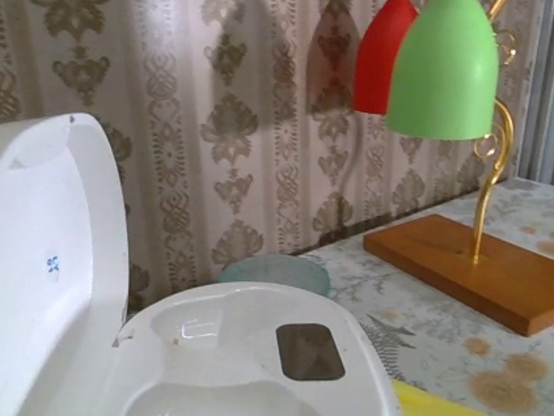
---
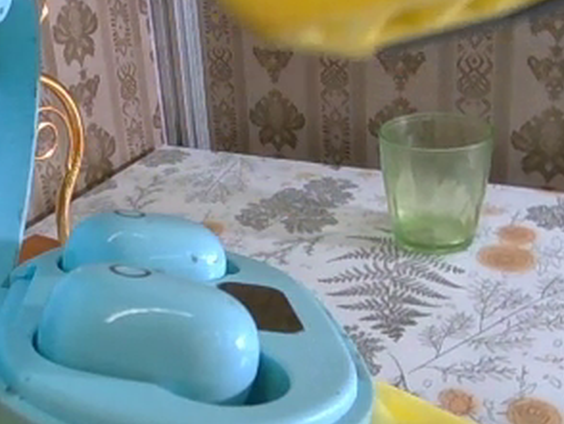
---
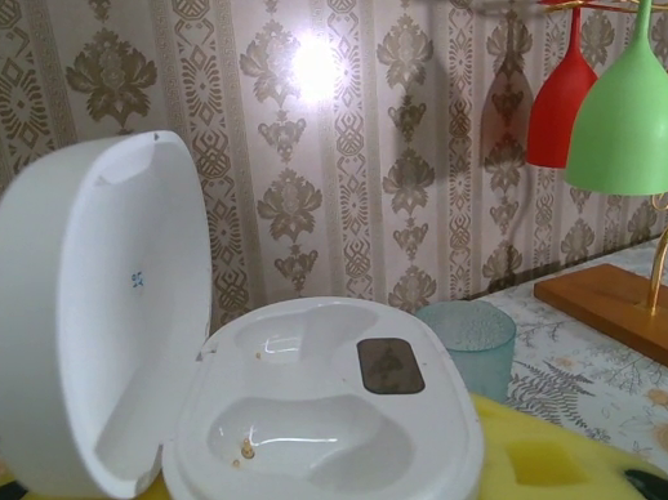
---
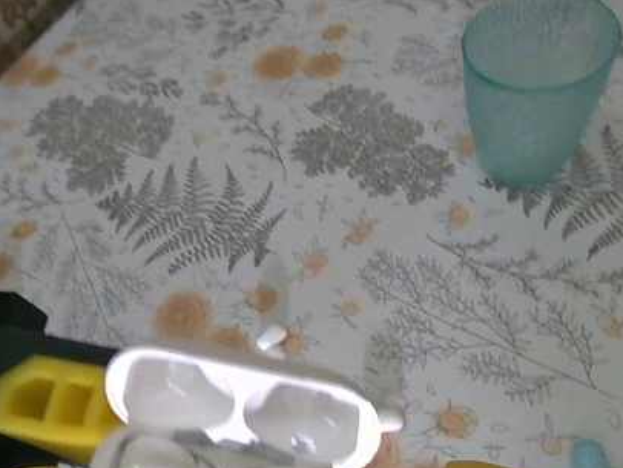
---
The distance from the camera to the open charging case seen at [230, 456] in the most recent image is 126 mm.
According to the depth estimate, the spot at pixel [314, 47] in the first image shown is 560 mm from the camera.
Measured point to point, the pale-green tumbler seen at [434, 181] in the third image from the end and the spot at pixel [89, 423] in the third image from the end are 526 mm apart.
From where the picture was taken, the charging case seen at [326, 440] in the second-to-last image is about 63 mm away.
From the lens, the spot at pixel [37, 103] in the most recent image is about 557 mm away.
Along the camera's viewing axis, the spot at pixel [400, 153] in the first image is 693 mm out.
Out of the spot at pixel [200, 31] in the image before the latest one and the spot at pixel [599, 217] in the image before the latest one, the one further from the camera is the spot at pixel [599, 217] in the image before the latest one.
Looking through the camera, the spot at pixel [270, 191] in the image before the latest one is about 486 mm away.
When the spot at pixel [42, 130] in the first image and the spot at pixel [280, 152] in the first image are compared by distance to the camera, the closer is the spot at pixel [42, 130] in the first image.
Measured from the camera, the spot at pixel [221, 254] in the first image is 560 mm away.
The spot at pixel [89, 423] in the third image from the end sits 58 mm from the camera.
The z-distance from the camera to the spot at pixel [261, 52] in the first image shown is 521 mm.
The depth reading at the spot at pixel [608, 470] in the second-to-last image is 63 mm.
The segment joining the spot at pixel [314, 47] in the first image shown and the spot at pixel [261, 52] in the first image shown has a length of 71 mm.
